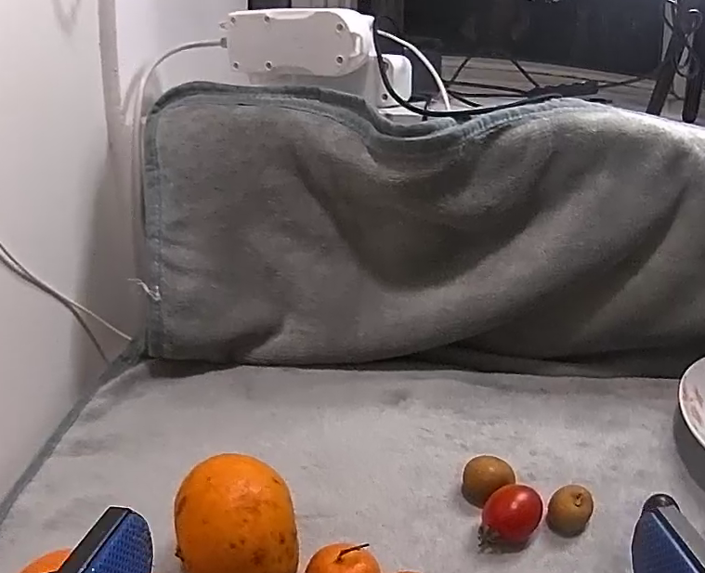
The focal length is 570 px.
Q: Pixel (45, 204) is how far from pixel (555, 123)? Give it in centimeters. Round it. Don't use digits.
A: Thirty-six centimetres
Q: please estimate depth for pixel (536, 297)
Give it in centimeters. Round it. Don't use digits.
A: Thirty-nine centimetres
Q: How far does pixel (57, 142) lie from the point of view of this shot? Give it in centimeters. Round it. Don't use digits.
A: Thirty-six centimetres
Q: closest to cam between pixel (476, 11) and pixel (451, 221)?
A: Pixel (451, 221)
